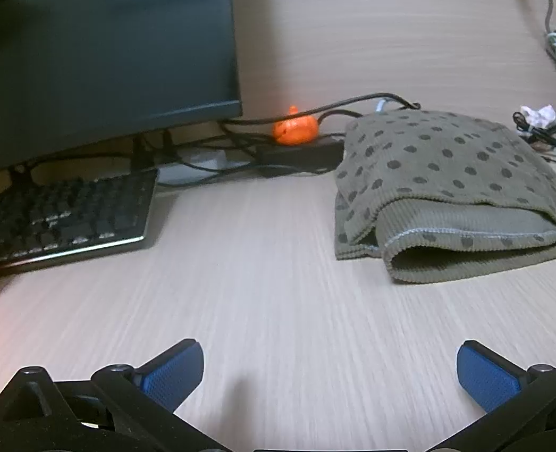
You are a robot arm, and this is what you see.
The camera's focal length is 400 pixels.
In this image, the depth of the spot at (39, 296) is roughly 27.7 cm.
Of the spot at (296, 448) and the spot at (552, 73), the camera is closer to the spot at (296, 448).
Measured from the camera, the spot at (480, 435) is 6.0 cm away.
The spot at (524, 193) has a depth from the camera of 25.8 cm.
